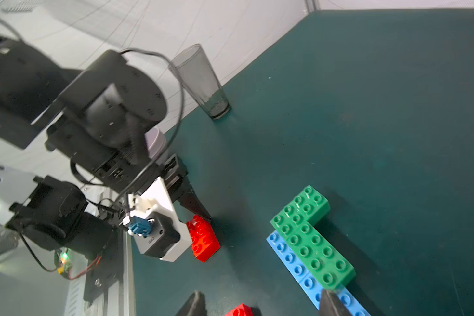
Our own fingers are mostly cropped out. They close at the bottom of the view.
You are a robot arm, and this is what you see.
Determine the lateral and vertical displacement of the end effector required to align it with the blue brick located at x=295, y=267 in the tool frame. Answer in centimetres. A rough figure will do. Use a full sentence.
Aligning the claw with the blue brick located at x=295, y=267 in the gripper's own frame takes 4 centimeters to the right and 9 centimeters down.
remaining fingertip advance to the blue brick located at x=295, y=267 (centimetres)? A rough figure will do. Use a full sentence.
In the pointing direction, the distance still to close between the jaws and the blue brick located at x=295, y=267 is 11 centimeters.
